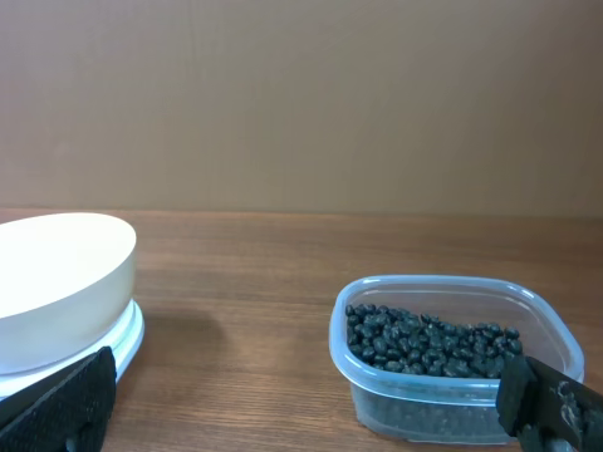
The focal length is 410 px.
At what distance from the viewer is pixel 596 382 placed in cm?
31.9

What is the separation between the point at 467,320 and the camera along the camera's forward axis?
1.081 feet

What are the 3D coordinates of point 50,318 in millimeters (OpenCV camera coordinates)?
(-165, 61, 272)

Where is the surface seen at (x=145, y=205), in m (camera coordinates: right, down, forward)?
(-0.257, -0.034, 0.679)

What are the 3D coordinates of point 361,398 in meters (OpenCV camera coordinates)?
(0.041, 0.118, 0.276)

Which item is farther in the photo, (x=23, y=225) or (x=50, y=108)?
(x=50, y=108)

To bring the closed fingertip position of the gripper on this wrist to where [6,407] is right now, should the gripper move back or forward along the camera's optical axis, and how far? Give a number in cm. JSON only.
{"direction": "back", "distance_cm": 2.8}

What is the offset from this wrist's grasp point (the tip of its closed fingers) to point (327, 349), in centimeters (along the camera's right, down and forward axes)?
(2.1, 7.7, 27.2)

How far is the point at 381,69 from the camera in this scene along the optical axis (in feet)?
1.78

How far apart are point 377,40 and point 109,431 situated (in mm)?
514

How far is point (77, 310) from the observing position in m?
0.28

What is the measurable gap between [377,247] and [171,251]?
0.887 feet

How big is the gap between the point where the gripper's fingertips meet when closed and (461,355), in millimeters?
228

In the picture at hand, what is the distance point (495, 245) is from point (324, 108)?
0.30m

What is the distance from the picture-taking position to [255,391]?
1.075 ft

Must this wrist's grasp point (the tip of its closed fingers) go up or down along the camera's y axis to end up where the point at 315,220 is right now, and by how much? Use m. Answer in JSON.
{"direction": "up", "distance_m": 0.043}

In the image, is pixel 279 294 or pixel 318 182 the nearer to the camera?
pixel 279 294

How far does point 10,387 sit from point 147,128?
16.47 inches

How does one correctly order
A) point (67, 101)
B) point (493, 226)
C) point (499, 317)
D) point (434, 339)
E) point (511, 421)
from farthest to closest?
point (67, 101)
point (493, 226)
point (499, 317)
point (434, 339)
point (511, 421)

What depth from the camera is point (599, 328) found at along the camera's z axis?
1.234ft

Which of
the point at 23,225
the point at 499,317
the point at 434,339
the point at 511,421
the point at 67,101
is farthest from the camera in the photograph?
the point at 67,101

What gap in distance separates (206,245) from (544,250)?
44.1 cm

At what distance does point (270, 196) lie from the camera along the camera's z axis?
2.114ft

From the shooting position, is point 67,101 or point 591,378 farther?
point 67,101

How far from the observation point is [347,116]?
0.58m

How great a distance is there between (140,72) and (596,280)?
2.115 ft

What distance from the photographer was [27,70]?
605mm
